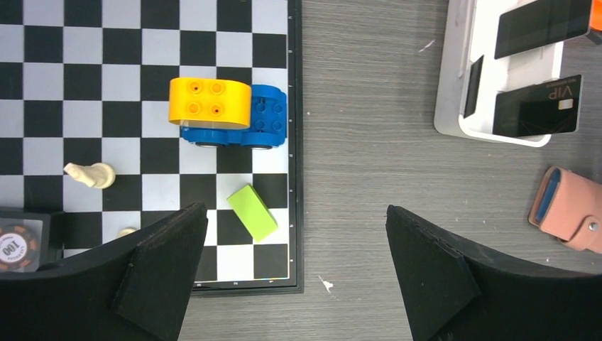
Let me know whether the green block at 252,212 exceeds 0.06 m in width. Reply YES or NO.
NO

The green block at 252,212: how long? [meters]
0.050

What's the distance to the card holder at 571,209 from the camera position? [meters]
0.342

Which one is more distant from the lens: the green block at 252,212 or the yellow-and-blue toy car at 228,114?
green block

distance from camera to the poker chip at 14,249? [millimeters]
275

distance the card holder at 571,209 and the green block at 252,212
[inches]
14.0

